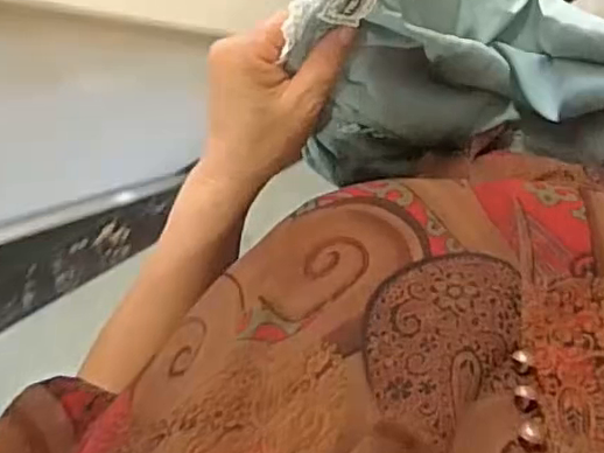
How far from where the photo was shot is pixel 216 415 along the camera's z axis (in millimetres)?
283

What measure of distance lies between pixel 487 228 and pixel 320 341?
98mm

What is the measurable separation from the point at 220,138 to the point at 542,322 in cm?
21.9

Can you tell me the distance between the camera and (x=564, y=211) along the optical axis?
1.073ft

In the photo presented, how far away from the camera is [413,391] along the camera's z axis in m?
0.262

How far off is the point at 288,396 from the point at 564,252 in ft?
0.460

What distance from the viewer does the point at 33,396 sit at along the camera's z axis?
0.378m

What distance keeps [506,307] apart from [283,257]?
0.348 ft

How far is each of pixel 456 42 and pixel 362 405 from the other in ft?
0.949

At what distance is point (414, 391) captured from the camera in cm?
26.2

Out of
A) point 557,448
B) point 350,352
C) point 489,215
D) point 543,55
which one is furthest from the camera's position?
point 543,55

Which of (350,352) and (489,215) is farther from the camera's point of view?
(489,215)

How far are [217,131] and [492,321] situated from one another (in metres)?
0.211

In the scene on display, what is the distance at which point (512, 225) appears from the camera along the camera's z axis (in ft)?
1.058

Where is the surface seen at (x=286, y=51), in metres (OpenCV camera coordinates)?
(-0.009, -0.104, 0.402)

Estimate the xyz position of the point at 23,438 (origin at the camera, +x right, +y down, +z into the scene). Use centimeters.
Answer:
(-11.9, 9.1, 35.6)

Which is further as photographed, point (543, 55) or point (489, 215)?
point (543, 55)

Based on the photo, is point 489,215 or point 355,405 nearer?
point 355,405

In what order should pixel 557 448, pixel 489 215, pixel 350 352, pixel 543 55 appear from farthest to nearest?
pixel 543 55 → pixel 489 215 → pixel 350 352 → pixel 557 448

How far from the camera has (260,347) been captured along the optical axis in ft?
0.984

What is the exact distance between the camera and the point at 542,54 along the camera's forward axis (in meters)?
0.589

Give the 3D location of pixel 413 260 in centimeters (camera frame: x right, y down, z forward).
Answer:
(5.2, 1.6, 31.1)

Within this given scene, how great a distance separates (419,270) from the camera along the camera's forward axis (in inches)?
12.09
